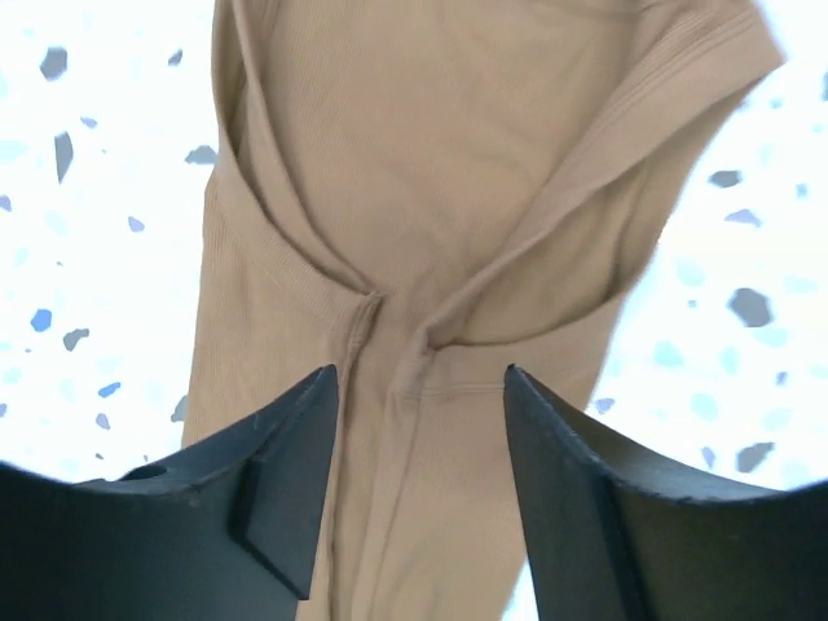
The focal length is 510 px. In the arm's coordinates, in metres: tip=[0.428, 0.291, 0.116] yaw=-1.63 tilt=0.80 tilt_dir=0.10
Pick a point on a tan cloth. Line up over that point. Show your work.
Tan cloth: pixel (444, 188)
Spot straight below the gripper: (453, 337)
Gap right in the picture ≈ -0.004 m
Gap up in the picture ≈ 0.069 m
Picture right, in the arm's axes = (cos(yaw), sin(yaw)) = (cos(-1.63), sin(-1.63)) = (-0.059, -0.998)
Picture up, in the arm's axes = (-sin(yaw), cos(yaw)) = (0.998, -0.059)
Move = gap right × picture right + gap up × picture up = -0.004 × (-0.059, -0.998) + 0.069 × (0.998, -0.059) = (0.069, 0.000) m
Target = tip + move = (0.428, 0.291) + (0.069, 0.000) = (0.497, 0.291) m
Length of the move = √(0.069² + 0.000²) = 0.069 m
Already lined up (within 0.02 m)? 0.069 ≥ 0.02, so no
